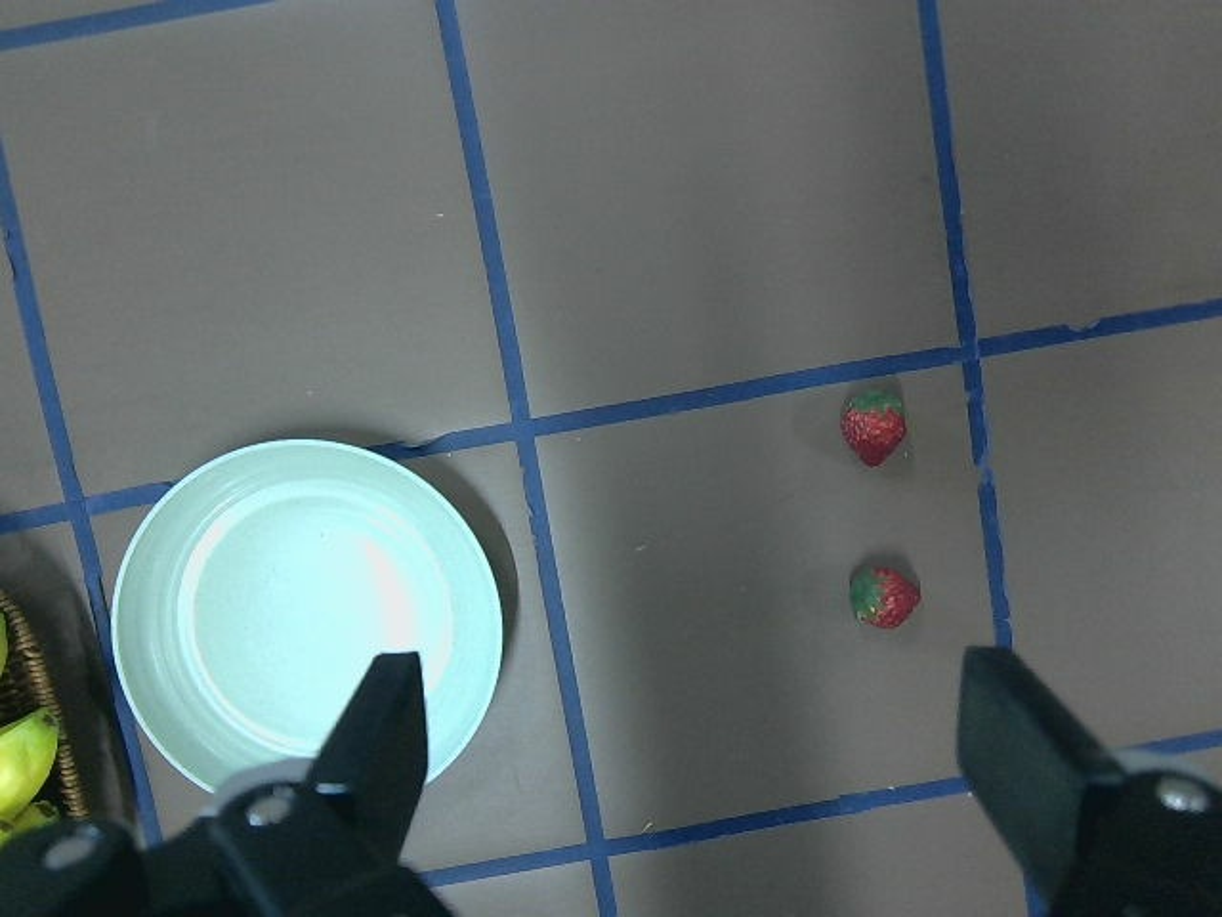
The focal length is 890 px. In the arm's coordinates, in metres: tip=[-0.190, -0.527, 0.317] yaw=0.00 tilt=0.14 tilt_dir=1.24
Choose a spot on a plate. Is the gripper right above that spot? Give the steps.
Plate: pixel (298, 558)
Going straight down, the gripper lands at: (637, 484)
Offset right in the picture ≈ -0.172 m
Offset up in the picture ≈ -0.034 m
Picture right, in the arm's axes = (cos(yaw), sin(yaw)) = (cos(0.00), sin(0.00)) = (1.000, 0.000)
Picture up, in the arm's axes = (-sin(yaw), cos(yaw)) = (0.000, 1.000)
Move = offset right × picture right + offset up × picture up = -0.172 × (1.000, 0.000) + (-0.034) × (0.000, 1.000) = (-0.172, -0.034) m
New position = tip + move = (-0.190, -0.527) + (-0.172, -0.034) = (-0.362, -0.561) m
Length of the move = √((-0.172)² + (-0.034)²) = 0.175 m
Lined up (within 0.02 m)? 0.175 ≥ 0.02, so no
